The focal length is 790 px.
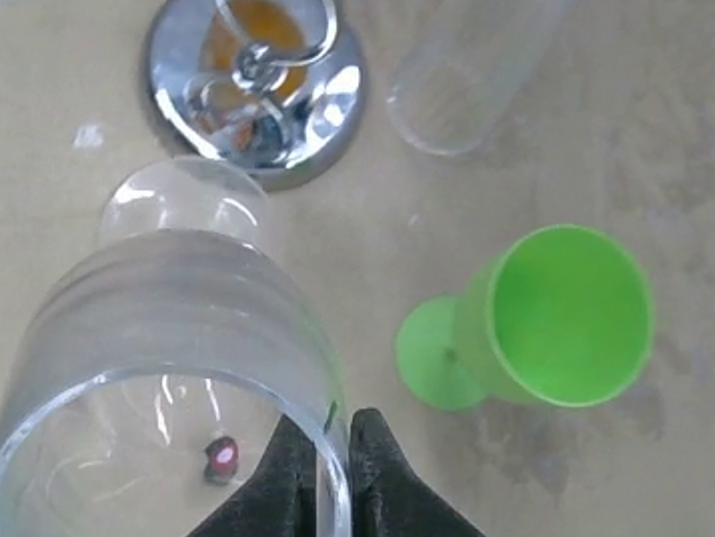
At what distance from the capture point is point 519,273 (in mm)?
405

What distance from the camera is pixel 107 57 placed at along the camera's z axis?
1.670ft

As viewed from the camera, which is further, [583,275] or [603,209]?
[603,209]

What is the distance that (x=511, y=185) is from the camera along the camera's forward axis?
556 mm

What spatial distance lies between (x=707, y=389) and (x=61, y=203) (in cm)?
45.6

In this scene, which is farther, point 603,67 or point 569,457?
point 603,67

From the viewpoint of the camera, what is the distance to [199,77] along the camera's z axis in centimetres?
49.7

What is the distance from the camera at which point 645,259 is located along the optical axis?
568mm

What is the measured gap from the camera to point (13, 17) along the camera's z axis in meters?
0.501

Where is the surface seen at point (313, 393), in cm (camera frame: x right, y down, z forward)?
(-0.8, 2.2, 13.6)

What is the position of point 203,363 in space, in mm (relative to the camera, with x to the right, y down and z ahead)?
(-25, 15, 124)

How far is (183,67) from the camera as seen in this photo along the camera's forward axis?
1.630 ft

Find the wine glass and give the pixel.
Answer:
(167, 379)

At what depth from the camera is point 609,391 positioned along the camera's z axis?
14.15 inches

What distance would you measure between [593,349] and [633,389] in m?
0.172

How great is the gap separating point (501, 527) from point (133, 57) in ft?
1.266

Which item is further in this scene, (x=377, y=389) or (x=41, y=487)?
(x=377, y=389)

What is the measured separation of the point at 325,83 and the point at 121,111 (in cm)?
13.1
